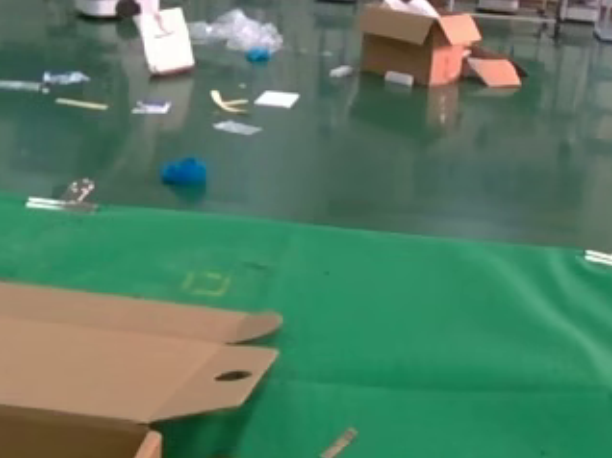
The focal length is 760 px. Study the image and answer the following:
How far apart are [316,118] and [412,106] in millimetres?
639

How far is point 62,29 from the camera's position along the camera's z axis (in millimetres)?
5014

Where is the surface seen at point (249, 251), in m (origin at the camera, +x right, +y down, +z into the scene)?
(-0.054, 0.021, 0.761)

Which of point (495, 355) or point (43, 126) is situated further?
point (43, 126)

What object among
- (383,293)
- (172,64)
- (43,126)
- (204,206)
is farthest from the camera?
(172,64)

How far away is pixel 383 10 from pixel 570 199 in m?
1.81

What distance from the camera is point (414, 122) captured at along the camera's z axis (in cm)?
381.0

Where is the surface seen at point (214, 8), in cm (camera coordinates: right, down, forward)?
(-70.6, -172.7, 590.8)

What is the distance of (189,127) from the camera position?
3.41 m

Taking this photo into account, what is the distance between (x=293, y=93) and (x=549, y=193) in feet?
5.26

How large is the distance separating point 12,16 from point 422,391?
17.726ft

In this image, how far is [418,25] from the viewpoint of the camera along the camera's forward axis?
416.0 centimetres

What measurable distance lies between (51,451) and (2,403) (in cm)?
3.9

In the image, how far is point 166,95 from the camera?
3860 mm

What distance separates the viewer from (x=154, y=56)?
162.74 inches

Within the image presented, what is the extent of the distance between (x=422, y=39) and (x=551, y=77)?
50.21 inches

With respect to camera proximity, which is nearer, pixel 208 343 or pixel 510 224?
pixel 208 343

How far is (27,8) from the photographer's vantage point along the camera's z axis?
554.5 centimetres

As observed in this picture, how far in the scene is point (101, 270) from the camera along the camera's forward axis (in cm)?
71.7

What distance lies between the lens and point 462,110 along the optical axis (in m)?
4.08

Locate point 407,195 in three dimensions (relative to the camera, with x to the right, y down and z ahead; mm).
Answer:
(396, -133, 2913)

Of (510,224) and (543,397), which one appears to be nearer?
(543,397)

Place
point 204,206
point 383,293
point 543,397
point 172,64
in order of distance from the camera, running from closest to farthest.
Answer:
point 543,397, point 383,293, point 204,206, point 172,64
